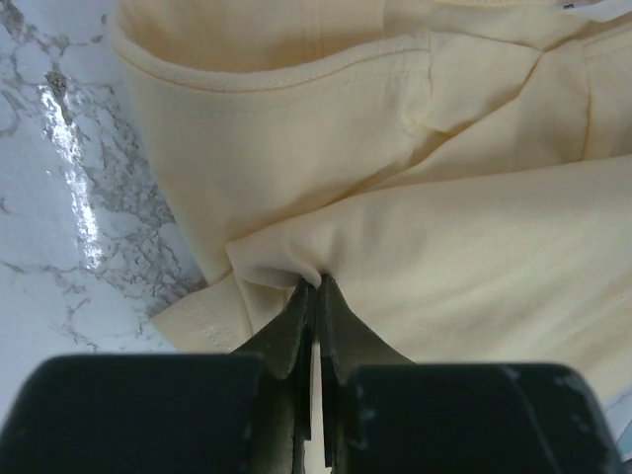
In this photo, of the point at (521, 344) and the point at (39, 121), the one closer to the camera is the point at (39, 121).
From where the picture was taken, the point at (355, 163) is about 14 centimeters away.
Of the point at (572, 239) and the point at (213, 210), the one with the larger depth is the point at (572, 239).
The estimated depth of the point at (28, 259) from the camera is 12 centimeters.
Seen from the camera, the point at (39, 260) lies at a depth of 12 centimeters.
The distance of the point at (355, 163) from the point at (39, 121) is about 10 centimeters.
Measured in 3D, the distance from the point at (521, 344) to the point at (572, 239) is 6 centimeters.
